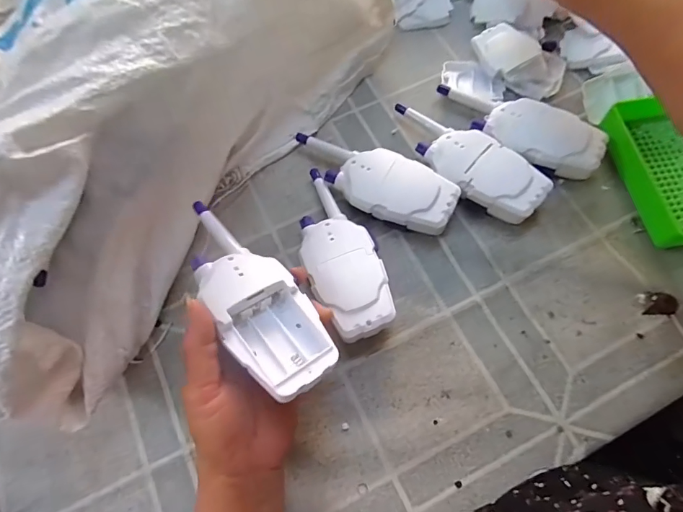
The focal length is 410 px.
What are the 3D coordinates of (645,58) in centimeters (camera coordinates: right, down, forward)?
(21.9, -14.2, 29.3)

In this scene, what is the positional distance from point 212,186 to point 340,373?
210mm

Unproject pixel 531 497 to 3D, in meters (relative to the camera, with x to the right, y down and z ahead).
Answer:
(0.131, 0.166, 0.280)

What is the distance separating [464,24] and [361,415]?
431 mm

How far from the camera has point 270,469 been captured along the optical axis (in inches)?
10.53

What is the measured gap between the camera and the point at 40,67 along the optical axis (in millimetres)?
216

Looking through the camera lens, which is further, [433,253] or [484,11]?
[484,11]

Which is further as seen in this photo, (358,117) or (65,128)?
(358,117)

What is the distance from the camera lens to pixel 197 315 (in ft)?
0.820

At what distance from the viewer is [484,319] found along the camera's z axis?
0.355m

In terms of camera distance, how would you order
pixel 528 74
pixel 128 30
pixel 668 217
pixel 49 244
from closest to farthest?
pixel 49 244
pixel 128 30
pixel 668 217
pixel 528 74

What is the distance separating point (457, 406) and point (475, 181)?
0.193 metres

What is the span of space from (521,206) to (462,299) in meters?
0.096

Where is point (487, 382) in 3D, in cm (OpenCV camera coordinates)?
(12.0, 10.4, 33.4)

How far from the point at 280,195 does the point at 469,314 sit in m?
0.210

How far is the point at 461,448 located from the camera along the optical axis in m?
0.316

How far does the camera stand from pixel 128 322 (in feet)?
1.007

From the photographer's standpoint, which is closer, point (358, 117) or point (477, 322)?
point (477, 322)

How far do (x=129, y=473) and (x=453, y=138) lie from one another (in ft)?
1.288

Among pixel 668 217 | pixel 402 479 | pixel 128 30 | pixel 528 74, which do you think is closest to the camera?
pixel 128 30

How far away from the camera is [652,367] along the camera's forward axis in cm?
33.5

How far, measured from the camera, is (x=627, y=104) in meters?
0.376

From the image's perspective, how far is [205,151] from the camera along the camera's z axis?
38.4 centimetres
